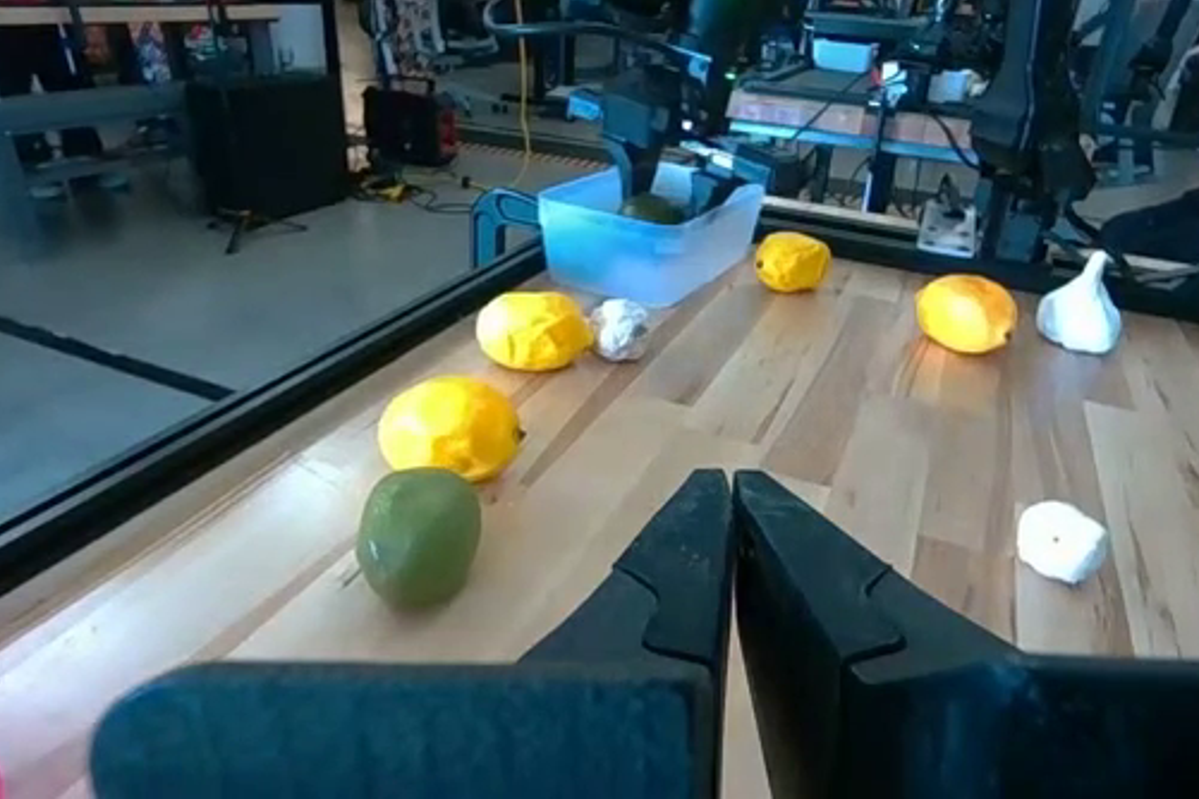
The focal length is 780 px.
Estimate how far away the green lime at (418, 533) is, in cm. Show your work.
Real size ~ 5.2 cm
Edge pixels: (418, 470), (418, 606)
Apparent size = 606 - 470 = 136 px
Depth = focal length * real size / apparent size = 780 * 5.2 / 136 = 29.8 cm
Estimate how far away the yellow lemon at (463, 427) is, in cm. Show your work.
Real size ~ 6.3 cm
Edge pixels: (382, 417), (520, 435)
Apparent size = sqrt((520 - 382)**2 + (435 - 417)**2) = 139 px
Depth = focal length * real size / apparent size = 780 * 6.3 / 139 = 35.4 cm
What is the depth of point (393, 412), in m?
0.35
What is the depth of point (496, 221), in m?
0.68
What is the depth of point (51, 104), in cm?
294.2
